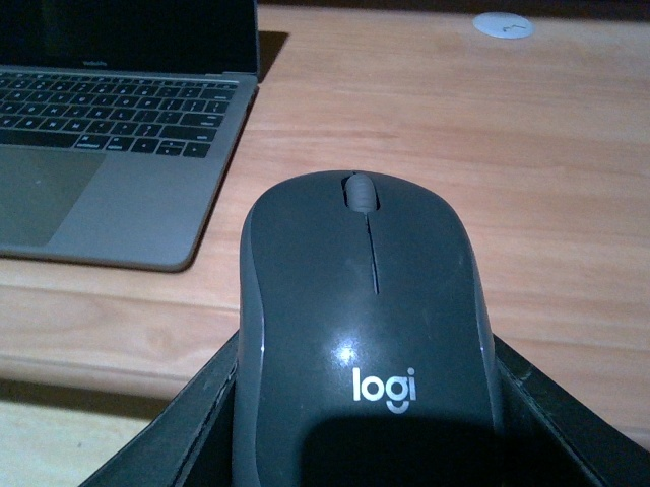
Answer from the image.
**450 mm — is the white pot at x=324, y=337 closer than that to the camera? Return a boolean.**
I can't answer that: there isn't a white pot in the photo.

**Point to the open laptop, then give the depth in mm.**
x=113, y=152, 280 mm

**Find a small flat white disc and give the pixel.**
x=503, y=24

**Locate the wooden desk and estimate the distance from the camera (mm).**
x=508, y=172, 284 mm

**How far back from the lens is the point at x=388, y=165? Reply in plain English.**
Approximately 288 mm.

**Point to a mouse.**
x=366, y=305

